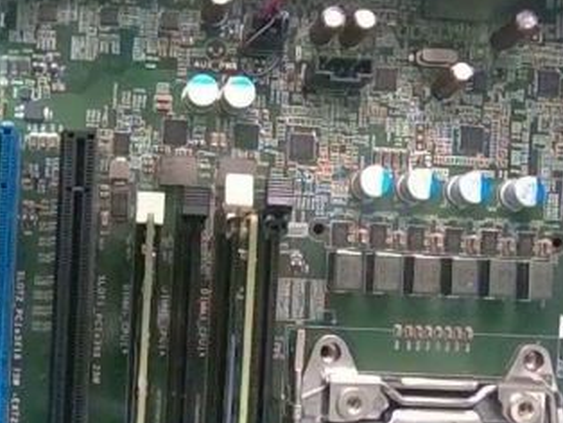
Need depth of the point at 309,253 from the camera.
19.0 cm
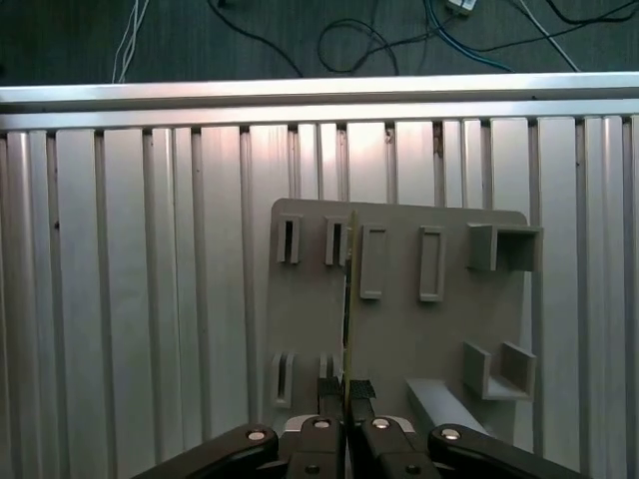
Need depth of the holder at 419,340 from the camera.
31.8 cm
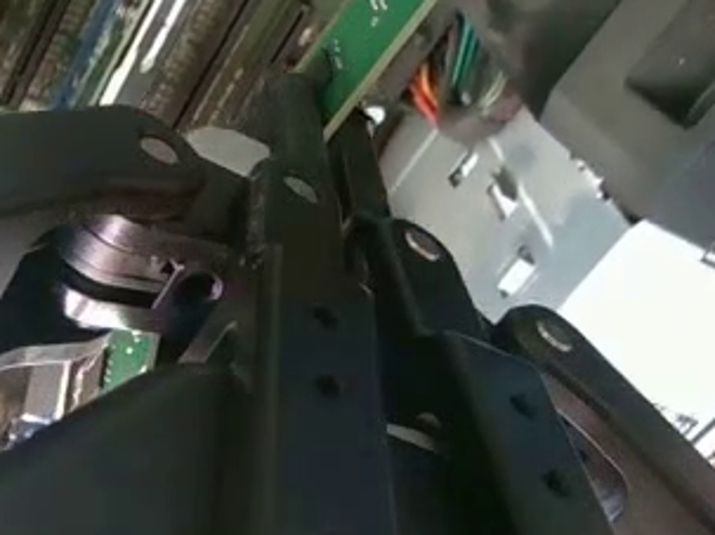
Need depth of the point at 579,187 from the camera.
26.7 cm
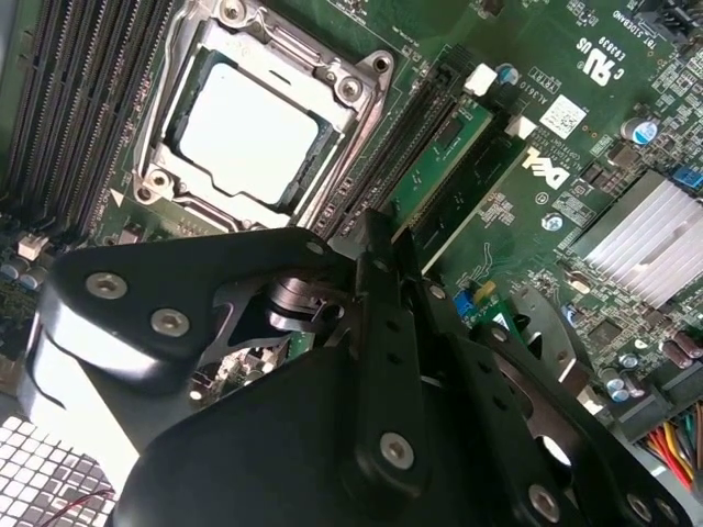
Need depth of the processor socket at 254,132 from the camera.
16.1 cm
